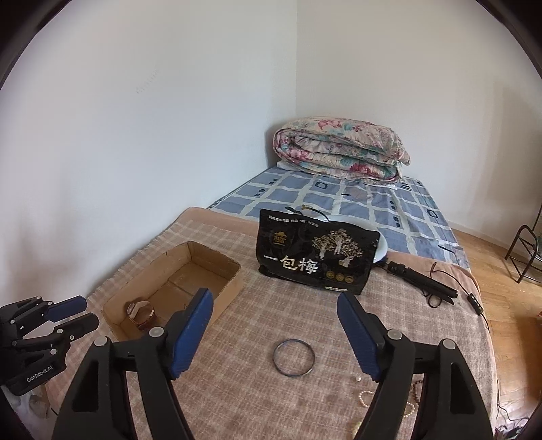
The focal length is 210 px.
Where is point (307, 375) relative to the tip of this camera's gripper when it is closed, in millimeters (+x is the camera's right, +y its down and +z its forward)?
(54, 184, 142)

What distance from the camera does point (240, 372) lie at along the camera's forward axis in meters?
0.28

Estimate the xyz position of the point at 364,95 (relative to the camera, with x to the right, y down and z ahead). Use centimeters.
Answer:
(63.7, -97.2, 111.2)

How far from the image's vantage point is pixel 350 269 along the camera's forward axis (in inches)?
15.02

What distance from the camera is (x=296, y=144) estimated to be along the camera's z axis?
3.553ft

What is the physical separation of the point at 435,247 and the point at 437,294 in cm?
26.7

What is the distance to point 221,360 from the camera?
0.29 m

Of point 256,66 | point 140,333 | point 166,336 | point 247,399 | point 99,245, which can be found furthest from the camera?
point 256,66

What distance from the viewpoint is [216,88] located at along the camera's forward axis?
23.88 inches

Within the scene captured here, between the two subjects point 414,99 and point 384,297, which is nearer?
point 384,297

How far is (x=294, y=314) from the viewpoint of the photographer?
14.71 inches

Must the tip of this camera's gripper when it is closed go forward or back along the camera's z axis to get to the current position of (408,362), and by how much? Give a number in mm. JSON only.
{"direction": "back", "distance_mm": 75}

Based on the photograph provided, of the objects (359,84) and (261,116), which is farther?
(359,84)

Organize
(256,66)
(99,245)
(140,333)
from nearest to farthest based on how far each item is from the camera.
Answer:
(140,333), (99,245), (256,66)

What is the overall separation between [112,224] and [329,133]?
3.258 feet

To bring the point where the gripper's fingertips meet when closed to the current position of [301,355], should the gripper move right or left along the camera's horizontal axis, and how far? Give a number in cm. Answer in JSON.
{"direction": "right", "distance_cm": 4.6}

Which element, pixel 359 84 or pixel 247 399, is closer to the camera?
pixel 247 399

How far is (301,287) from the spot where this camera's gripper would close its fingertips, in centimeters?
31.6

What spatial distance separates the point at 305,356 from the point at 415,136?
5.067 feet

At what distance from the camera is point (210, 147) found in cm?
70.3

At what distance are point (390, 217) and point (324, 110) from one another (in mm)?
1002

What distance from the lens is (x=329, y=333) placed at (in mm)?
335

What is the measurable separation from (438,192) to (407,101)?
72.6cm

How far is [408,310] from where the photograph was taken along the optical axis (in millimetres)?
359

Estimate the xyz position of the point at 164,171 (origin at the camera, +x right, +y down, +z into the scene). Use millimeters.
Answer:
(-321, -190, 541)

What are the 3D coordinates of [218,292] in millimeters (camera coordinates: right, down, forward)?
(-111, 116, 406)

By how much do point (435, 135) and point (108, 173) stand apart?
1784mm
